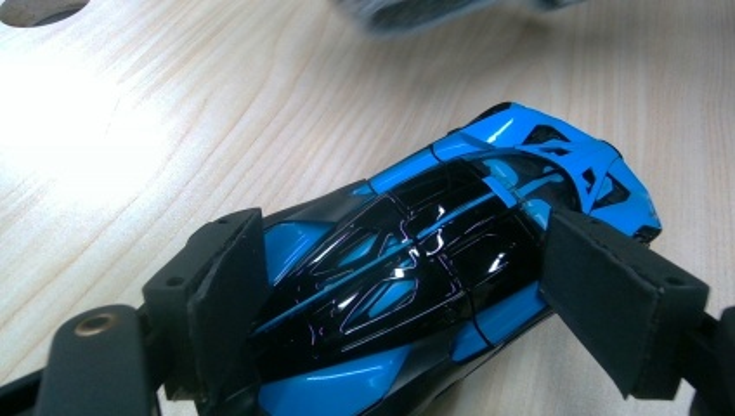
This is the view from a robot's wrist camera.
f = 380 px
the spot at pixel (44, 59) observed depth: 192 mm
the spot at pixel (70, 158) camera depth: 159 mm
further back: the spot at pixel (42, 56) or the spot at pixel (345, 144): the spot at pixel (42, 56)
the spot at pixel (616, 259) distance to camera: 67 mm
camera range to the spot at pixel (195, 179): 152 mm
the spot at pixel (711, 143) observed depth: 159 mm
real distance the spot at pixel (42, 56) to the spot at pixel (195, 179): 126 mm
